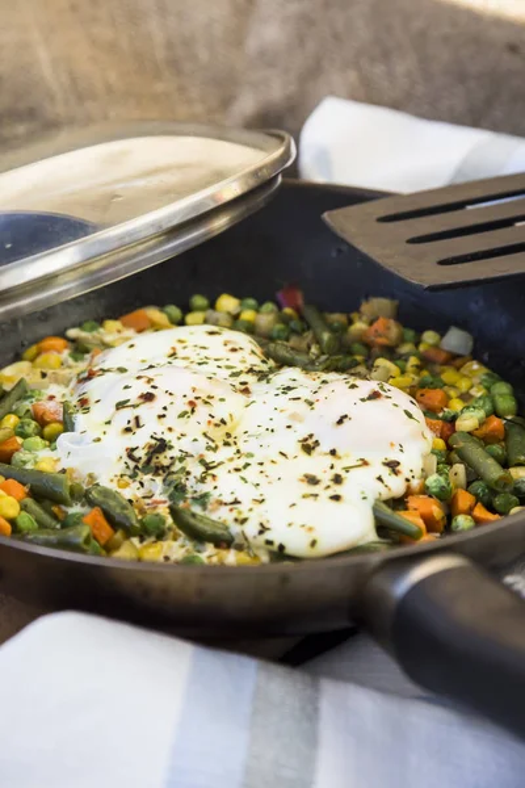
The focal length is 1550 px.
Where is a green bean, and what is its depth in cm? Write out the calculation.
Position in the image: (61, 539)
Endpoints: (15, 537), (92, 540)
Size in pixels = sqrt((92 - 15)**2 + (540 - 537)**2) = 77 px
Actual size ~ 2.5 cm
Distance from the camera = focal length * actual size / size in pixels = 1550 * 2.5 / 77 = 50.3 cm
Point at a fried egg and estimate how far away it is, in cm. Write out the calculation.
Position in the image: (247, 439)
Endpoints: (74, 397), (420, 478)
Size in pixels = sqrt((420 - 74)**2 + (478 - 397)**2) = 355 px
Actual size ~ 12.7 cm
Distance from the camera = focal length * actual size / size in pixels = 1550 * 12.7 / 355 = 55.5 cm
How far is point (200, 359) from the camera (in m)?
0.61
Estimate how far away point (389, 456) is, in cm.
54.7
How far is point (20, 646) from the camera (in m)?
0.46
